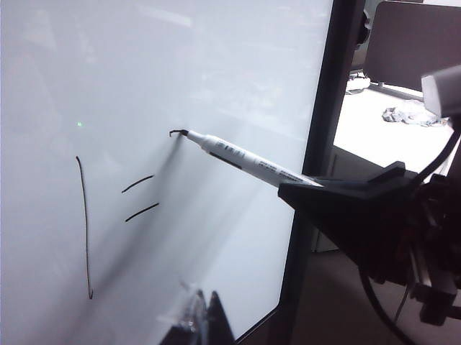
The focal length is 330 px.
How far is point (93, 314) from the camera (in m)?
0.275
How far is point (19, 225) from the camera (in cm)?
20.5
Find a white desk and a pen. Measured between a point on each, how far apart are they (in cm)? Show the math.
White desk: at (389, 129), depth ~ 104.6 cm
Pen: at (245, 159), depth ~ 24.2 cm
Difference across the image ~ 49.7 cm
Depth difference = 104.6 - 24.2 = 80.4 cm
Total distance = sqrt(difference across the image**2 + depth difference**2) = sqrt(49.7**2 + 80.4**2) = 94.5 cm
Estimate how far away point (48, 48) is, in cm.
17.8
